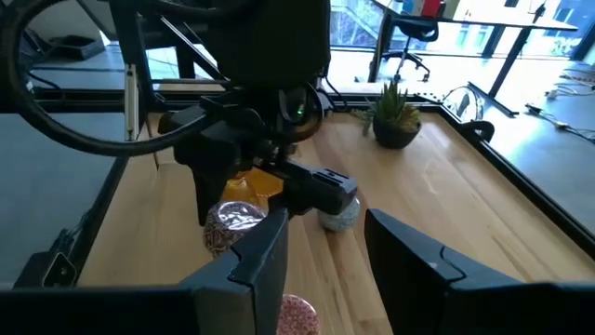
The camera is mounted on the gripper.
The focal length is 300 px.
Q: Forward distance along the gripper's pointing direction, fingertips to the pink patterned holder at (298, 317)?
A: ~10.6 cm.
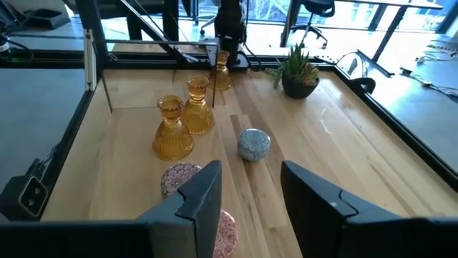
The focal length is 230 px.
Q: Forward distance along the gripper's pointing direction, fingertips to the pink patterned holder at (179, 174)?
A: ~17.1 cm.
